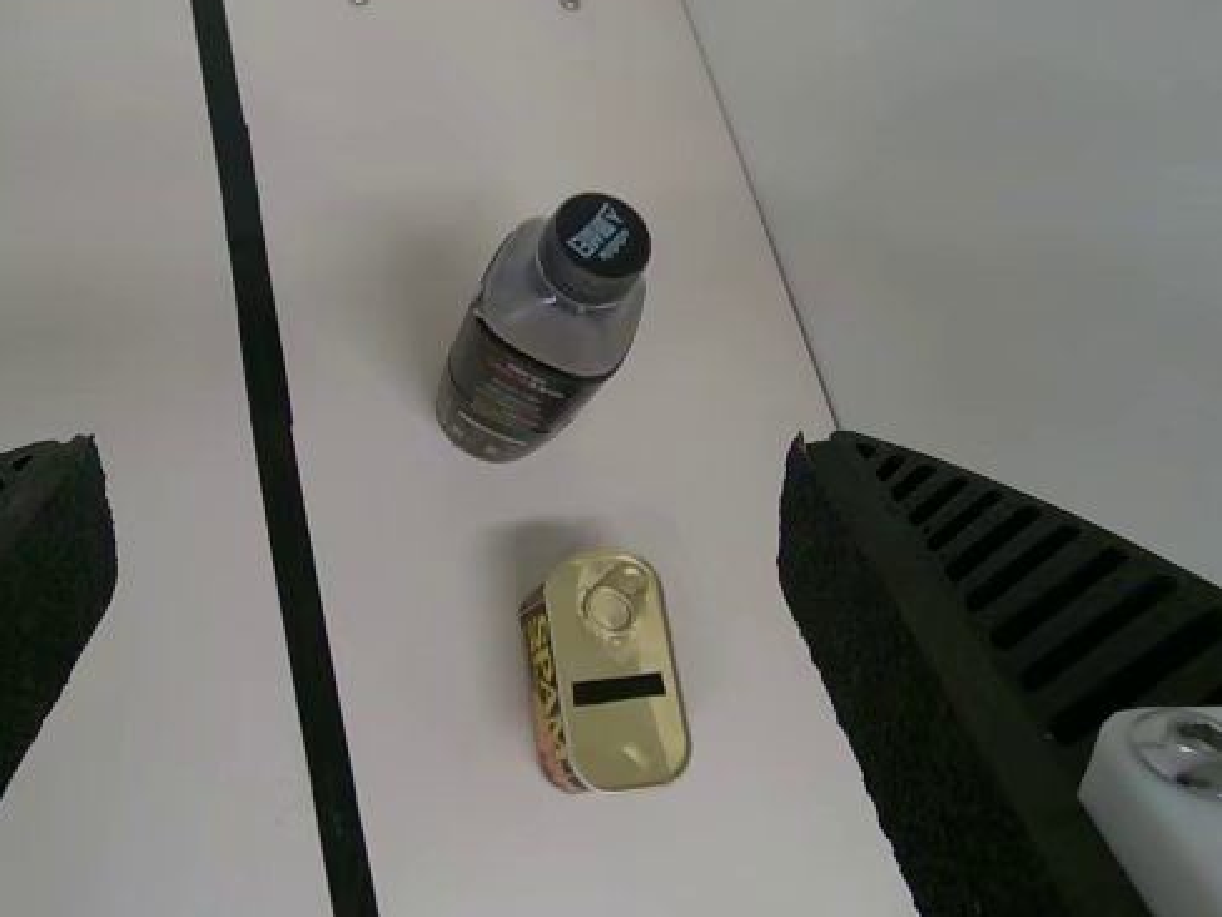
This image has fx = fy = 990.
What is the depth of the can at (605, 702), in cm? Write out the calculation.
Real span ≈ 10.0 cm
Endpoints: (579, 554), (622, 791)
Apparent span = √((622 − 579)² + (791 − 554)²) = 241 px
Distance = focal length × real span ÷ apparent span = 990 × 10.0 ÷ 241 = 41.1 cm
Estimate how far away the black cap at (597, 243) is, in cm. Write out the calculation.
Real span ≈ 4.3 cm
Endpoints: (563, 294), (625, 203)
Apparent span = √((625 − 563)² + (294 − 203)²) = 110 px
Distance = focal length × real span ÷ apparent span = 990 × 4.3 ÷ 110 = 38.7 cm
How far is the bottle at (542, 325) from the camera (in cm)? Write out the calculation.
Real span ≈ 6.3 cm
Endpoints: (477, 295), (620, 362)
Apparent span = √((620 − 477)² + (362 − 295)²) = 158 px
Distance = focal length × real span ÷ apparent span = 990 × 6.3 ÷ 158 = 39.5 cm
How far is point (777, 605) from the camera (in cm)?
50.9
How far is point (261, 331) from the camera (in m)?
0.49
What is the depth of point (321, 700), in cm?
43.1
